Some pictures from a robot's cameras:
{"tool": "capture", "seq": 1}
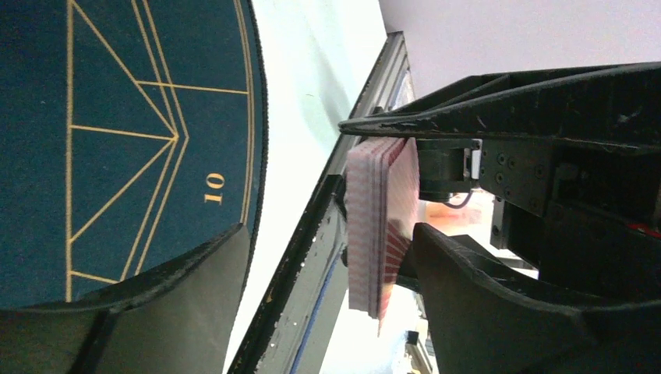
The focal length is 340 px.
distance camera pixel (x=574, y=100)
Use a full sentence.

Pixel (x=574, y=100) sits 10.1 centimetres from the camera.

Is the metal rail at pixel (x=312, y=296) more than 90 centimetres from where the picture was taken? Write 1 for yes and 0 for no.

0

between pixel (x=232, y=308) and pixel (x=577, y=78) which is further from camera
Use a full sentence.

Between pixel (x=232, y=308) and pixel (x=577, y=78), the one lying at greater depth is pixel (x=232, y=308).

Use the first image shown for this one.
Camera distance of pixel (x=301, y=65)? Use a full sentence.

From the lens, pixel (x=301, y=65) is about 35.0 centimetres away.

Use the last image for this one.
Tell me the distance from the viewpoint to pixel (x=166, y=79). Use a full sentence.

The depth of pixel (x=166, y=79) is 20.8 centimetres.

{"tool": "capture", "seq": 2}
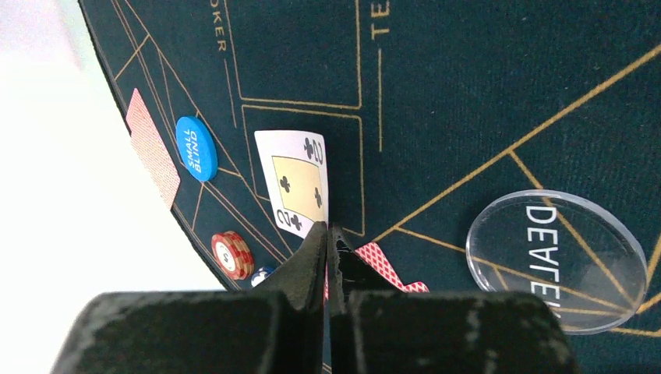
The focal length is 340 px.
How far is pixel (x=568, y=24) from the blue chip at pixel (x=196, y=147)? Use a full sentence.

The estimated distance from the blue chip at pixel (x=196, y=147) to pixel (x=568, y=24) is 22.7 centimetres.

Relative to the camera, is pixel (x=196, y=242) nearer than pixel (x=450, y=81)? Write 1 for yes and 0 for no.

0

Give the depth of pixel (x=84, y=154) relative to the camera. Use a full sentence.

Pixel (x=84, y=154) sits 42.8 centimetres from the camera.

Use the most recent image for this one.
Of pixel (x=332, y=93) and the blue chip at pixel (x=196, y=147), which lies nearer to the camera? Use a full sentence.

Looking at pixel (x=332, y=93) and the blue chip at pixel (x=196, y=147), what sits nearer the lens is pixel (x=332, y=93).

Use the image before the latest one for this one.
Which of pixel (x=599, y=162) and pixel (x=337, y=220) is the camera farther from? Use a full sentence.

Given pixel (x=599, y=162) and pixel (x=337, y=220), the farther one from the lens is pixel (x=337, y=220).

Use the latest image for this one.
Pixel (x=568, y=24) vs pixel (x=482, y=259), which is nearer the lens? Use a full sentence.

Checking pixel (x=568, y=24) against pixel (x=482, y=259), the one with less depth is pixel (x=568, y=24).

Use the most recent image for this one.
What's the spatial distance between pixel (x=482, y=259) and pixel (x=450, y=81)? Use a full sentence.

Pixel (x=482, y=259) and pixel (x=450, y=81) are 6.7 centimetres apart.

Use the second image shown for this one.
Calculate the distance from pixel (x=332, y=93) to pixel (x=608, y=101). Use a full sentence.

The Euclidean distance from pixel (x=332, y=93) to pixel (x=608, y=101) measures 9.8 centimetres.

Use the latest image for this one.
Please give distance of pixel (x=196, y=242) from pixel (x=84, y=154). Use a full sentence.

The segment joining pixel (x=196, y=242) and pixel (x=84, y=154) has a length of 23.5 centimetres.

